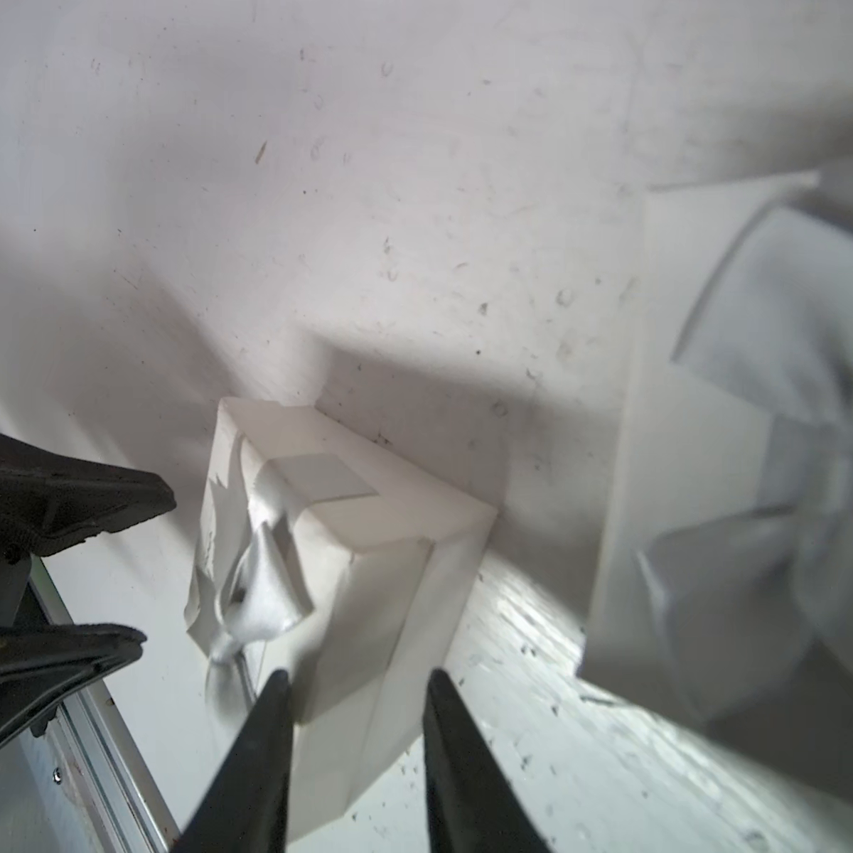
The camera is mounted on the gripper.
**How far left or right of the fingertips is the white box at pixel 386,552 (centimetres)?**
Right 0.5 centimeters.

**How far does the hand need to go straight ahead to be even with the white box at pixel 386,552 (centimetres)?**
0.9 centimeters.

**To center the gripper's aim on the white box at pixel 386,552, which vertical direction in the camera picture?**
Up.

